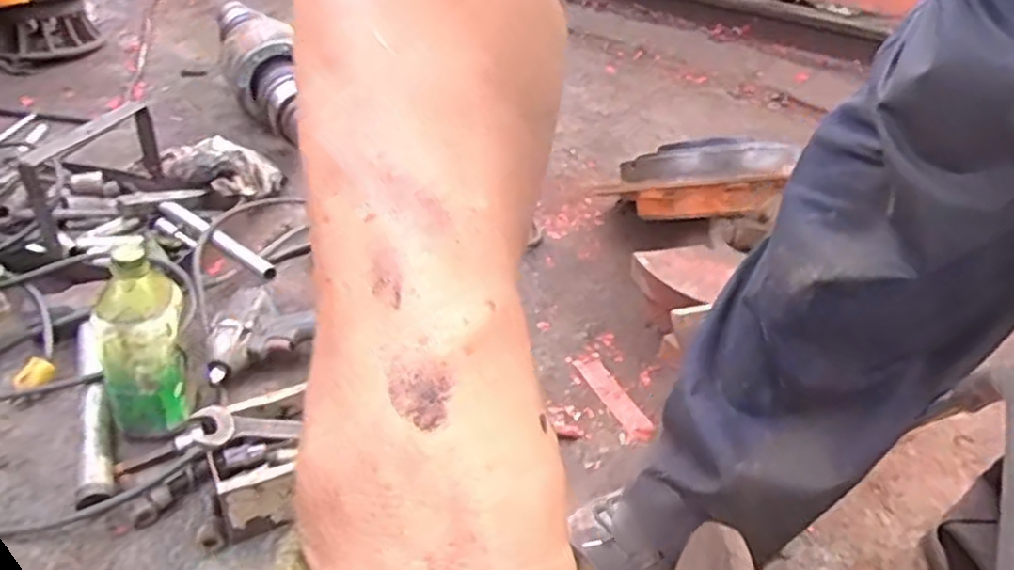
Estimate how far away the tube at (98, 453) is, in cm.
73.0
